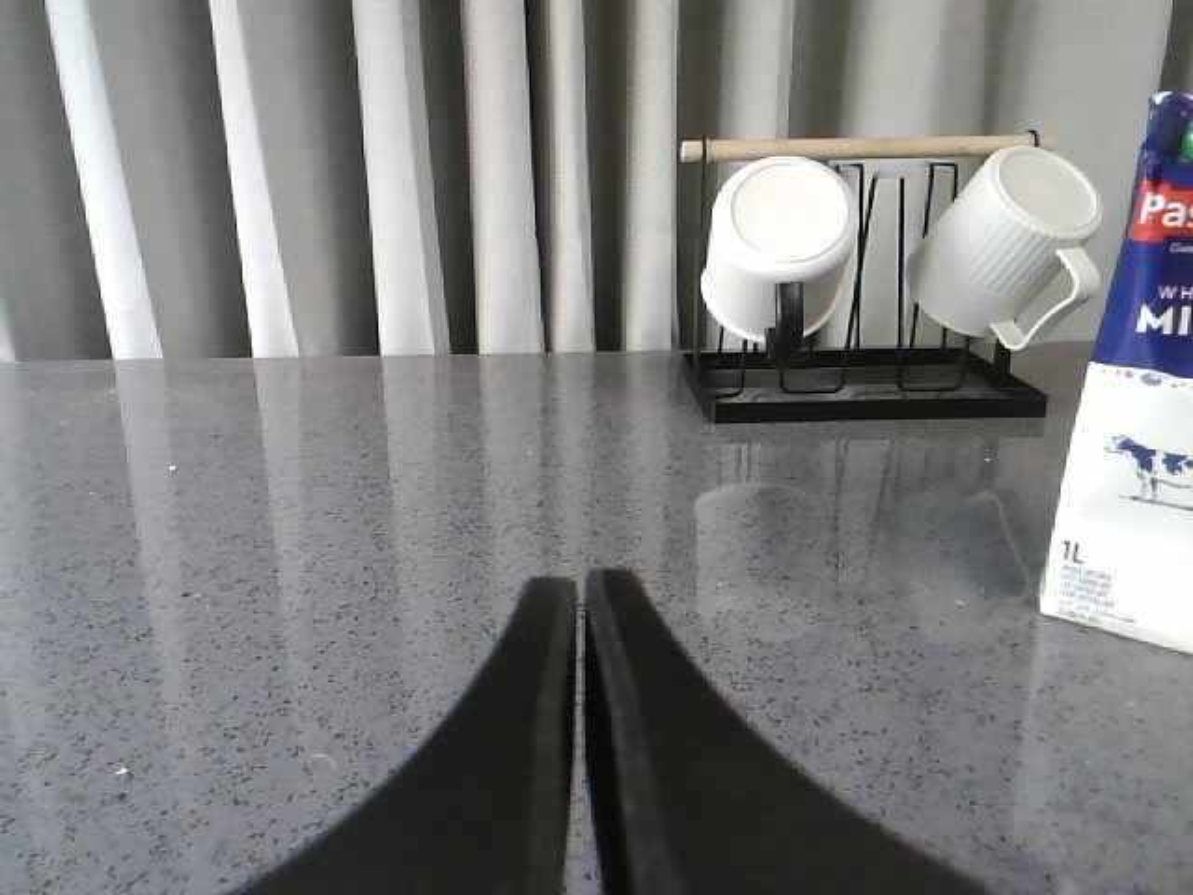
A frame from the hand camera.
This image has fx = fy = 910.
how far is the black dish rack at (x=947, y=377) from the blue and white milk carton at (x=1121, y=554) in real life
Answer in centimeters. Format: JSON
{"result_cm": 33.9}
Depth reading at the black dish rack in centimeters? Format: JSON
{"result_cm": 68.5}
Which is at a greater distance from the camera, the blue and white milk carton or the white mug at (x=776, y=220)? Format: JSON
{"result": "white mug"}
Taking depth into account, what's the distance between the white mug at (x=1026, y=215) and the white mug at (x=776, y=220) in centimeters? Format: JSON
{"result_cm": 14.5}
